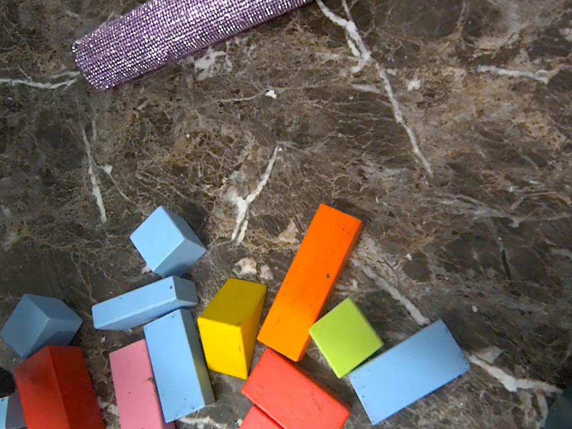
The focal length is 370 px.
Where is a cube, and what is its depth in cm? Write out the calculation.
Position in the image: (165, 240)
Opposite edges: (146, 262), (188, 224)
Size in pixels = sqrt((188 - 146)**2 + (262 - 224)**2) = 57 px
Actual size ~ 3.5 cm
Distance = focal length * actual size / size in pixels = 370 * 3.5 / 57 = 22.7 cm
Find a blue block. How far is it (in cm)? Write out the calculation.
Position in the image: (423, 363)
Opposite edges: (360, 400), (456, 343)
Size in pixels = sqrt((456 - 360)**2 + (400 - 343)**2) = 112 px
Actual size ~ 5.9 cm
Distance = focal length * actual size / size in pixels = 370 * 5.9 / 112 = 19.5 cm
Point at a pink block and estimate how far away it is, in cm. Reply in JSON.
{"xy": [143, 428], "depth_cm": 22.7}
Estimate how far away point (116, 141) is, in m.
0.296
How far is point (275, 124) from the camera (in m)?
0.265
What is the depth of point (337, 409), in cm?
20.5
